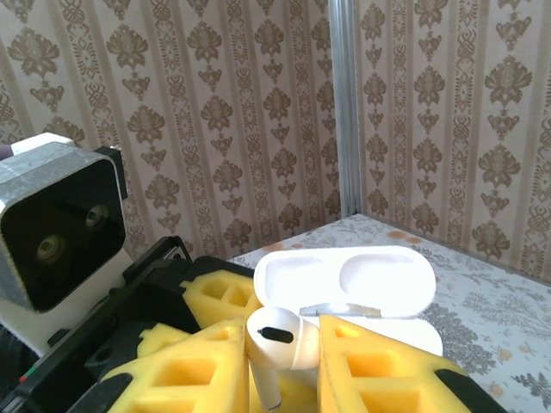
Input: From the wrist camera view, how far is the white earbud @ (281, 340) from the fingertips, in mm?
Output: Roughly 14 millimetres.
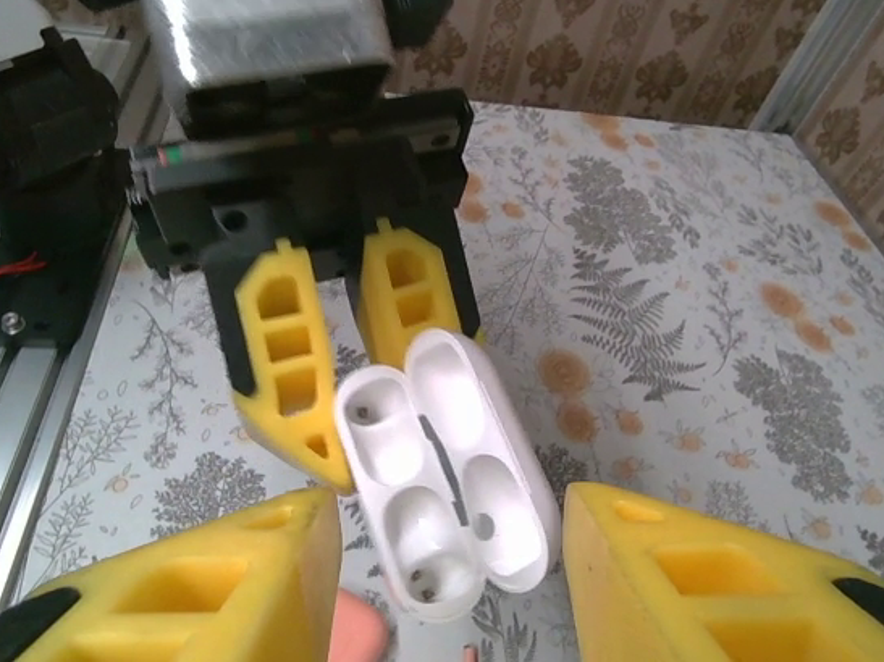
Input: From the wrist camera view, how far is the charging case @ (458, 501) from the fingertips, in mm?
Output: Roughly 51 millimetres.
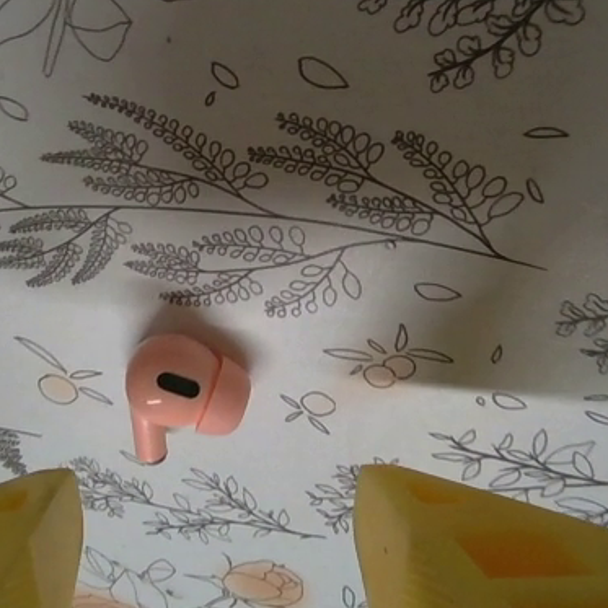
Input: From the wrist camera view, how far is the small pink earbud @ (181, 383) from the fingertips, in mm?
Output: Roughly 18 millimetres.
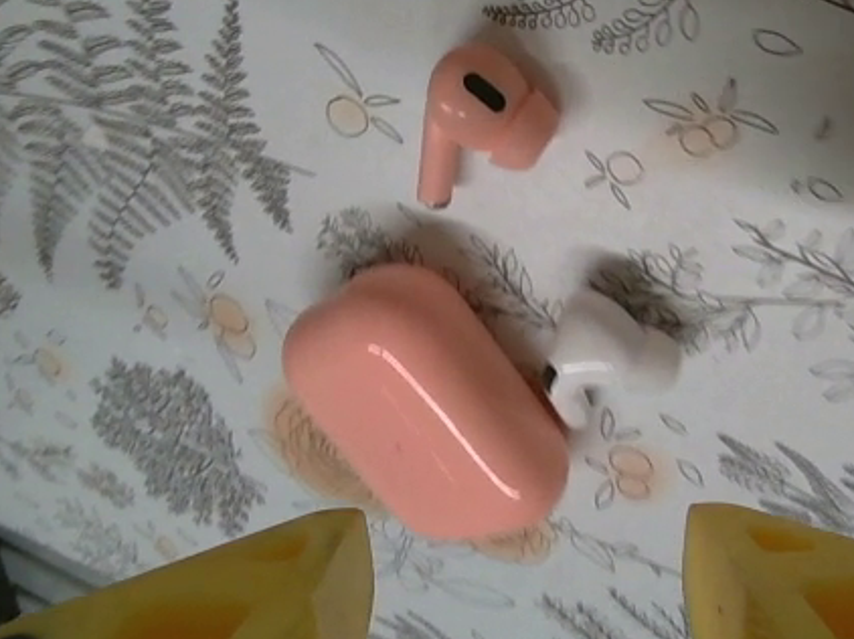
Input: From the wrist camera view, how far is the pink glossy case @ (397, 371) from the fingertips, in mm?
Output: Roughly 54 millimetres.
